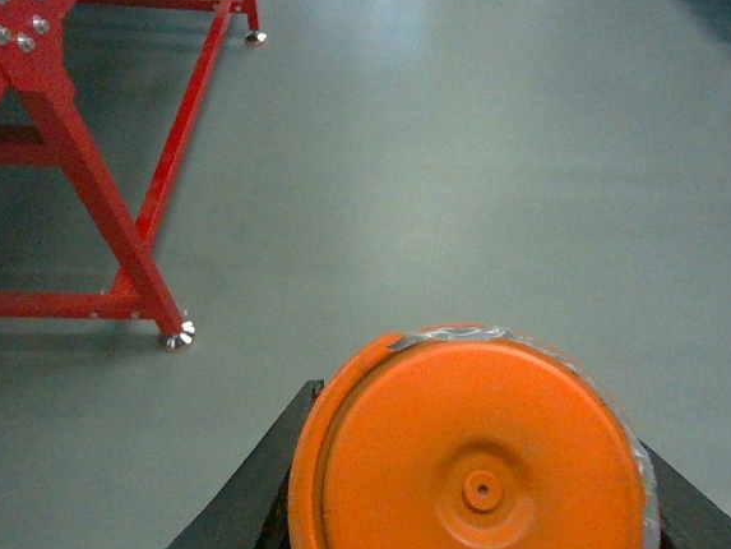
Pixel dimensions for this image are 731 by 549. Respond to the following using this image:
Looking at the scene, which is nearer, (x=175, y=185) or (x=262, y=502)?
(x=262, y=502)

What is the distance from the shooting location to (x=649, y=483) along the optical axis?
6.5cm

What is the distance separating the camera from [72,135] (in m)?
0.693

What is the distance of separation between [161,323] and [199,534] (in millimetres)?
1115

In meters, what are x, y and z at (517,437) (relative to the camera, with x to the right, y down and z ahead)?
(0.019, 0.021, 0.064)

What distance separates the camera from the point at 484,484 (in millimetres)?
62

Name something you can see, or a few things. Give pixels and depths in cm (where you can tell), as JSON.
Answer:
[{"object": "bare grey floor", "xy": [482, 161]}, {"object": "orange cap", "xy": [477, 461], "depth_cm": 6.3}, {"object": "red conveyor legs", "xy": [112, 211], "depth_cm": 83.0}]

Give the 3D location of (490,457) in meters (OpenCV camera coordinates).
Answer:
(0.016, 0.023, 0.062)

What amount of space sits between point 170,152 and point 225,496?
57.06 inches

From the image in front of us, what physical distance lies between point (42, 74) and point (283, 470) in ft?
2.333

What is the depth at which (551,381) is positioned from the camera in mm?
61

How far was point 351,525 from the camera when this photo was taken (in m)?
0.065

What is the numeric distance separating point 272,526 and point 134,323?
1257 mm

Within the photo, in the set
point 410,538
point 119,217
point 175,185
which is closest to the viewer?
point 410,538

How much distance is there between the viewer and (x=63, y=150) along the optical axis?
0.713 m

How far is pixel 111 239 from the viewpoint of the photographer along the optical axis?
884mm

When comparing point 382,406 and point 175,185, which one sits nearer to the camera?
point 382,406

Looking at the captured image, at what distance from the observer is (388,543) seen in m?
0.062
